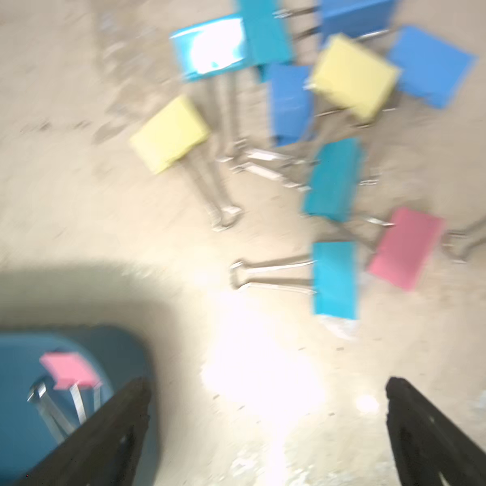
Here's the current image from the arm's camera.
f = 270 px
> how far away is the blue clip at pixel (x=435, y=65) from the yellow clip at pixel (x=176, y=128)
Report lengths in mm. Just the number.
192
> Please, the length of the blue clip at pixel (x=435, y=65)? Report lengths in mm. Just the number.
53
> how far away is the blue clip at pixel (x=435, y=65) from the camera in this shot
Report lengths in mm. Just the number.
189
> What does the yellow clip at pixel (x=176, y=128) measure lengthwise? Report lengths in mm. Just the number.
57
